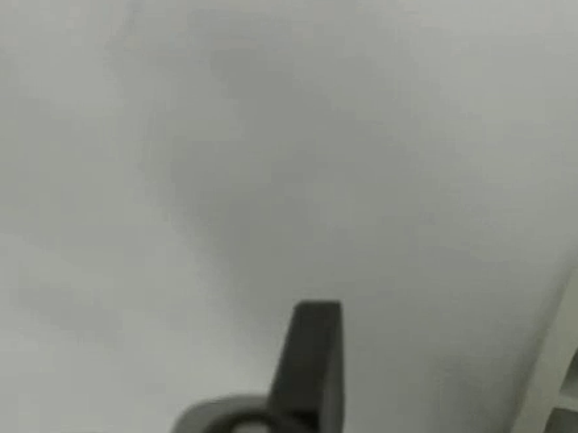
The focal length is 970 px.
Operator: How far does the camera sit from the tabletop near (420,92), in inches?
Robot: About 8.1 in from the camera.
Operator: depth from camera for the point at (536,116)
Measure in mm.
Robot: Roughly 206 mm from the viewpoint.
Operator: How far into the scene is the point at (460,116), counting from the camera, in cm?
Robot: It's 20.8 cm away.
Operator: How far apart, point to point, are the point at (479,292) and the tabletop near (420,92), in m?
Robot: The distance is about 0.049 m.
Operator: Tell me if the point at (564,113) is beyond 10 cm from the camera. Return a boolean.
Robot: True
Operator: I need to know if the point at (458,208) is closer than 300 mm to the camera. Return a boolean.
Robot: True
